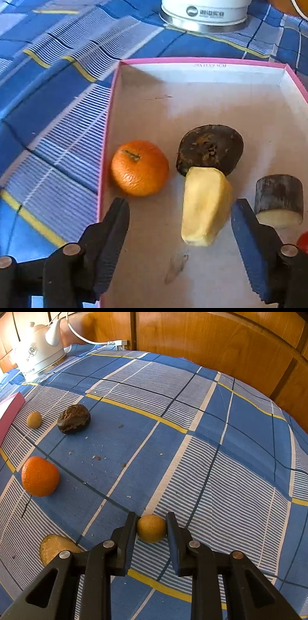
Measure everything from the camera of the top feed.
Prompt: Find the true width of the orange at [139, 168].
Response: about 3.9 centimetres

